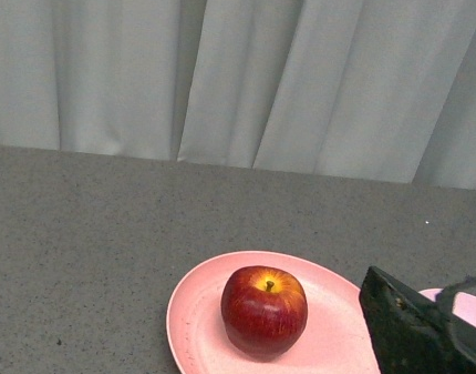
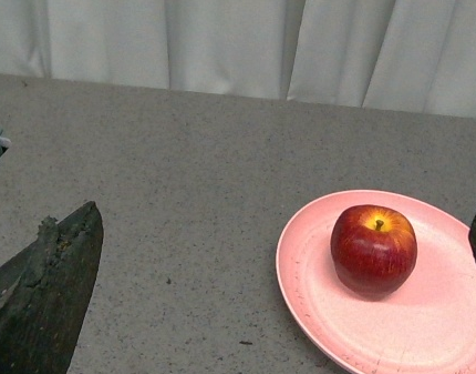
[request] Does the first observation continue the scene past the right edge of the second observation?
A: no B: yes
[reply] B
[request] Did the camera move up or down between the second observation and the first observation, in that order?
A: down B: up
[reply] B
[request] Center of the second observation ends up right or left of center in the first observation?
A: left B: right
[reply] A
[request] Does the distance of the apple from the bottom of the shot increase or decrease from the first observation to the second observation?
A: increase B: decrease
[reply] A
